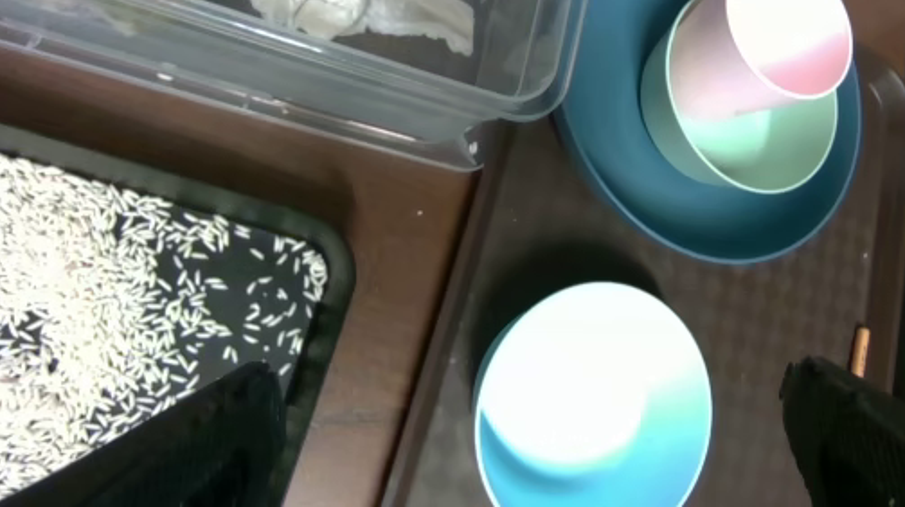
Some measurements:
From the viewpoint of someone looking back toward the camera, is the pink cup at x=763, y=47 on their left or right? left
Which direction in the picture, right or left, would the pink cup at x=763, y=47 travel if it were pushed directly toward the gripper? left
